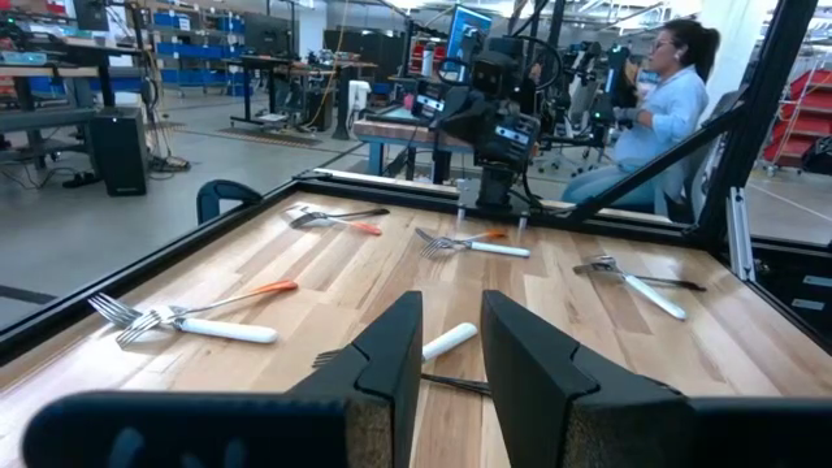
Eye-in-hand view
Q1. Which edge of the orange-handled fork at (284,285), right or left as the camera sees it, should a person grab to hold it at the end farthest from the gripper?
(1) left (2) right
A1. (1)

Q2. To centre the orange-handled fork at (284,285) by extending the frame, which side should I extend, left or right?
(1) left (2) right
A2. (1)

